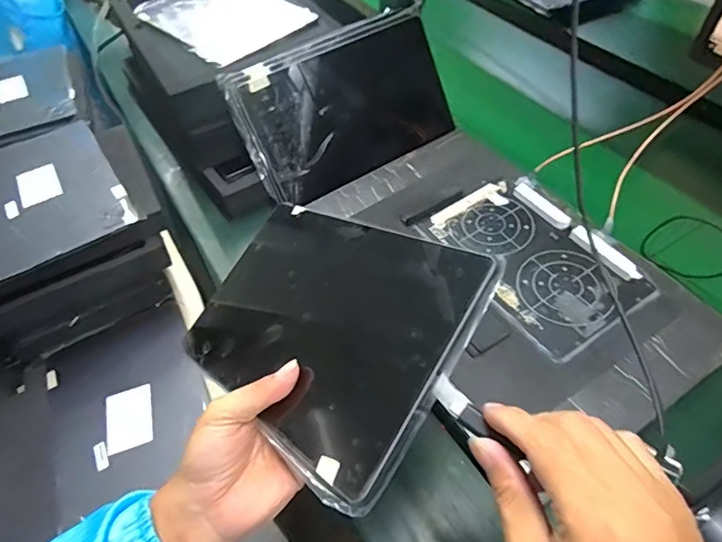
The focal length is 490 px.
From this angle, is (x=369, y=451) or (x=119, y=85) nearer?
(x=369, y=451)

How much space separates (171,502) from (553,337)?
13.19 inches

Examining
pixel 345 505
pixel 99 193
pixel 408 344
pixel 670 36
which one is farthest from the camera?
pixel 670 36

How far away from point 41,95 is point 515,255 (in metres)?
0.72

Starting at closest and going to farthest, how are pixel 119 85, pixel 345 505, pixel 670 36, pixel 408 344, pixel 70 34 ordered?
pixel 345 505 < pixel 408 344 < pixel 119 85 < pixel 670 36 < pixel 70 34

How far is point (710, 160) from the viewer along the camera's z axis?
0.68m

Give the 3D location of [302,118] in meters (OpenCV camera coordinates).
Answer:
(-0.070, -0.180, 0.581)

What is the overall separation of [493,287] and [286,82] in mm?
380

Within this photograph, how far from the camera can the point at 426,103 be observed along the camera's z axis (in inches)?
24.78

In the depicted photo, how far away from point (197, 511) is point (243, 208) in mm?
364

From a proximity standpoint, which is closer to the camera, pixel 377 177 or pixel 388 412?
pixel 388 412

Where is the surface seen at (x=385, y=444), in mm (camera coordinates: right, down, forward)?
(14, 100, 283)

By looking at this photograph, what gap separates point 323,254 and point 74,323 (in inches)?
14.87

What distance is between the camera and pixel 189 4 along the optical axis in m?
0.75

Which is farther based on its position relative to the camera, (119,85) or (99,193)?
(119,85)

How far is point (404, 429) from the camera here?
11.16 inches

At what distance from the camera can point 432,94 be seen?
63.1 cm

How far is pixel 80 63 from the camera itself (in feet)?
2.87

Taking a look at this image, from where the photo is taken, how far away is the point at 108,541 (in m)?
0.33

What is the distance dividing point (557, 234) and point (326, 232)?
25.4 centimetres

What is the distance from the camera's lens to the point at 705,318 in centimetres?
44.3

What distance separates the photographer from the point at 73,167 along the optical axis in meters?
0.59

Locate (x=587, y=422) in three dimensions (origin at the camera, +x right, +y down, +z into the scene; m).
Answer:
(0.113, 0.075, 0.244)
